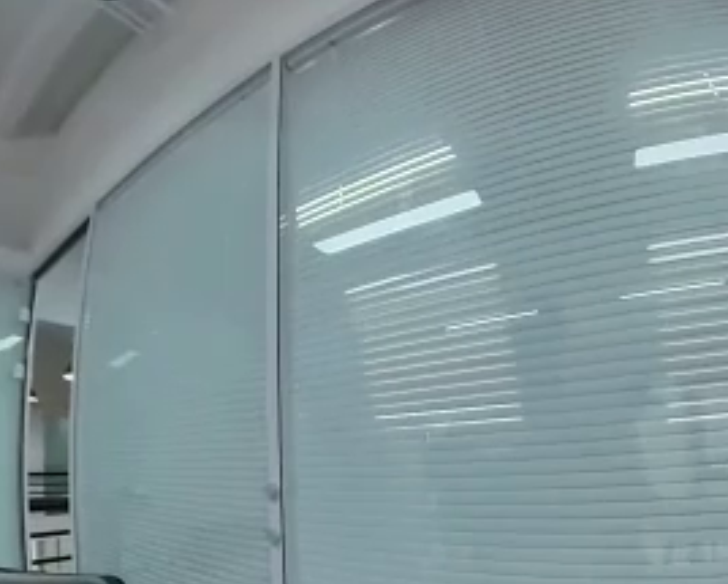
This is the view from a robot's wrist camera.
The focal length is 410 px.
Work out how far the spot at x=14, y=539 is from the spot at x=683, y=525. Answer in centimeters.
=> Close to 308.4cm.
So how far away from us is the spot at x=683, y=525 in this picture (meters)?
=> The depth is 0.455m.
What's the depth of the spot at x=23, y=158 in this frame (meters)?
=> 2.507m or so.
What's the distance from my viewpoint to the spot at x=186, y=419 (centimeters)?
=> 105.2cm.
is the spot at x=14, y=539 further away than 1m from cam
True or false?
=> true
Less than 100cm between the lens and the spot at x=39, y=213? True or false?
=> false
